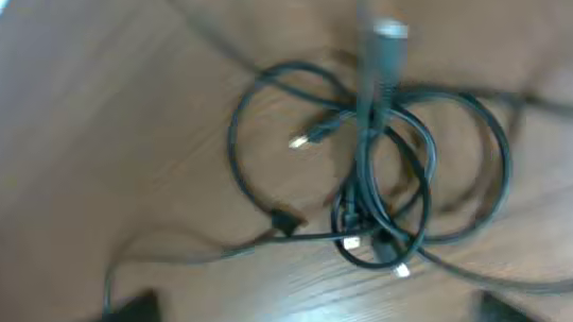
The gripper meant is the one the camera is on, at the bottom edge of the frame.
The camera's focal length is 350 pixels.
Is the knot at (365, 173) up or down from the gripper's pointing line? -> down
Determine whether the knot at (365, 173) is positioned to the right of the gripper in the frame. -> yes
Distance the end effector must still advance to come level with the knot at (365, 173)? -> 15.7 cm
